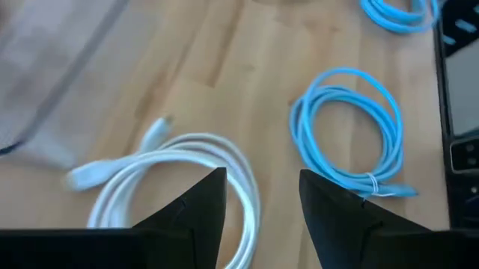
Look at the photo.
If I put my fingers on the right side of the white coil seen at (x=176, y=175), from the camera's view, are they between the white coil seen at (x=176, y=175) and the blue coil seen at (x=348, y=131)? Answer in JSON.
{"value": "yes"}
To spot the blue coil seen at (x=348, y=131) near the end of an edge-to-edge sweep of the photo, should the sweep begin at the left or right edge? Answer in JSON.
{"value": "left"}
